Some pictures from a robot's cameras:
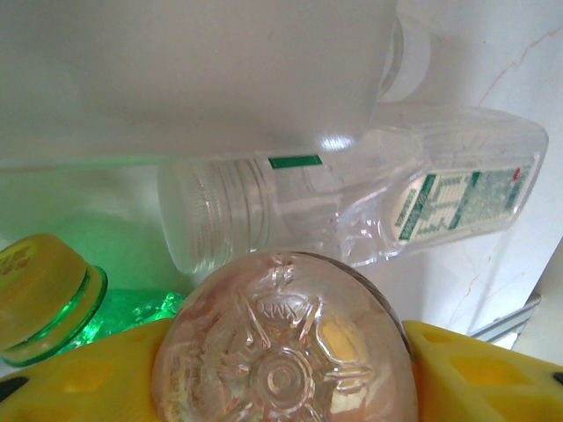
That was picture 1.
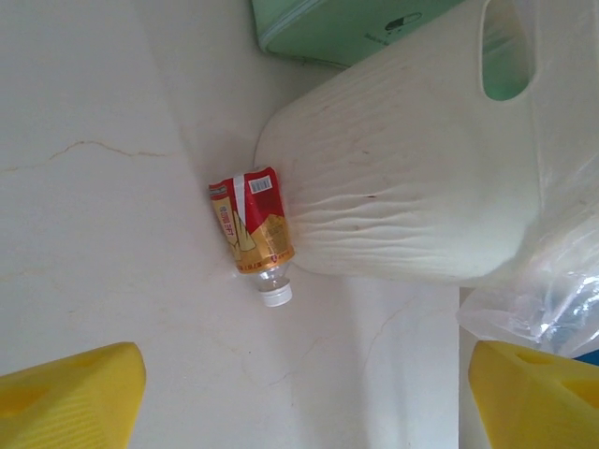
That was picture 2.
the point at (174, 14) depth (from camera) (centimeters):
34.8
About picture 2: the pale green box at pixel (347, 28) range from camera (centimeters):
38.7
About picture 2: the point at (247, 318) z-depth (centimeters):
37.5
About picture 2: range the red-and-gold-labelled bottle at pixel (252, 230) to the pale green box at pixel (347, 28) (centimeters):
23.9
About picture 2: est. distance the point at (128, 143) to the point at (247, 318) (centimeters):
19.9
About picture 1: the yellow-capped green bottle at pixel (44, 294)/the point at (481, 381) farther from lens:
yellow-capped green bottle at pixel (44, 294)
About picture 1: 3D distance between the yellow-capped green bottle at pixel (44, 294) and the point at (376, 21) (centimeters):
15.9
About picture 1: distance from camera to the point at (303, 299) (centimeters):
7.4
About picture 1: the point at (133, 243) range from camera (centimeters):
13.5
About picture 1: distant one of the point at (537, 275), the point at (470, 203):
point at (537, 275)
